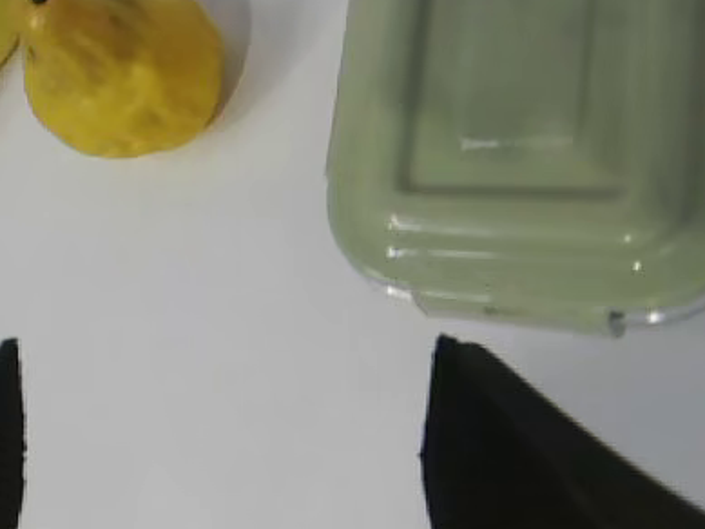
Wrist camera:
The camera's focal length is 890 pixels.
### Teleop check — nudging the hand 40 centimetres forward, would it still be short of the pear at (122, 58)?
No

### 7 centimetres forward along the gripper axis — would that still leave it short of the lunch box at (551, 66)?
Yes

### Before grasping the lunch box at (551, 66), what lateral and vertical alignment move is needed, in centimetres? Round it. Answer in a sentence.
Lining up the fingers on the lunch box at (551, 66) means moving them 8 centimetres to the right and 2 centimetres up.

